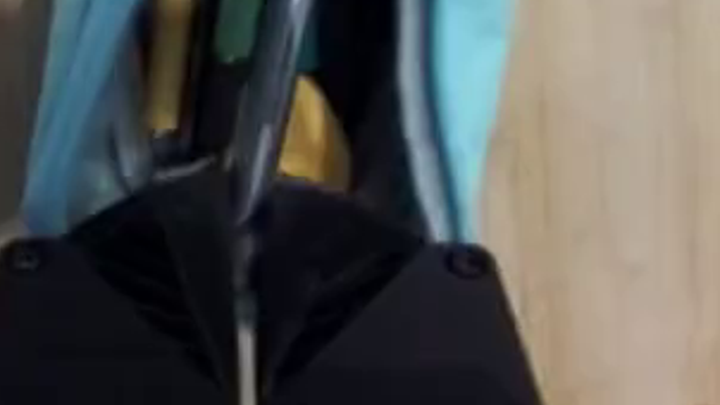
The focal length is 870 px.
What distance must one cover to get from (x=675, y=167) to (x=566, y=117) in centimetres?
6.3

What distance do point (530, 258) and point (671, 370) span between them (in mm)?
99

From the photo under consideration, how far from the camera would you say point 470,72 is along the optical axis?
21.1 cm

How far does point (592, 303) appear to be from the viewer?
1.173ft

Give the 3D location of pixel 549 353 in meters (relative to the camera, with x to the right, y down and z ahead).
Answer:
(0.070, 0.057, 0.351)

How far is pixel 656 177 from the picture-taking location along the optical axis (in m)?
0.36

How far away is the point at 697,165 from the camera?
0.37 meters

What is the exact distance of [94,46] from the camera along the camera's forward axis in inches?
6.35

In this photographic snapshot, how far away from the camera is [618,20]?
33.4cm

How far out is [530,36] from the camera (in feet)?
1.03

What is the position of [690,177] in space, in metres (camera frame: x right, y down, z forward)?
(0.131, -0.011, 0.373)

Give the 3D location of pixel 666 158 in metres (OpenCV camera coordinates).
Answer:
(0.119, -0.018, 0.363)

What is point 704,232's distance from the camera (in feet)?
1.26

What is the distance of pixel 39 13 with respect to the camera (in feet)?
0.73
